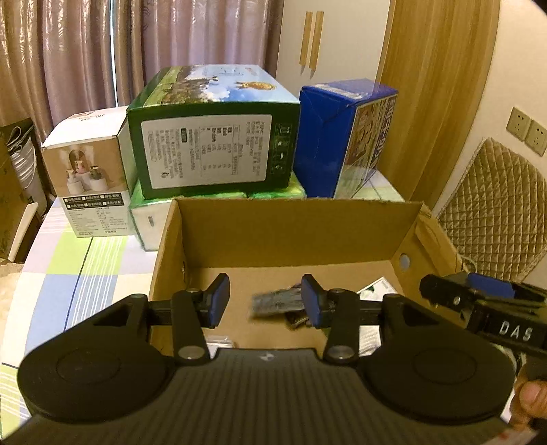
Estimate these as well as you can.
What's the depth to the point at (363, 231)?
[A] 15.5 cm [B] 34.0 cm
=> [B] 34.0 cm
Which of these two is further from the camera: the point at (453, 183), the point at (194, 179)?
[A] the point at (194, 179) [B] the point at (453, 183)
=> [B] the point at (453, 183)
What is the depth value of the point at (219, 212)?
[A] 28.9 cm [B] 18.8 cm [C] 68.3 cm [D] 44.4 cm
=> [A] 28.9 cm
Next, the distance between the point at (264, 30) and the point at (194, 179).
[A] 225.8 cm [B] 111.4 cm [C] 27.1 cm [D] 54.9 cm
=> [B] 111.4 cm
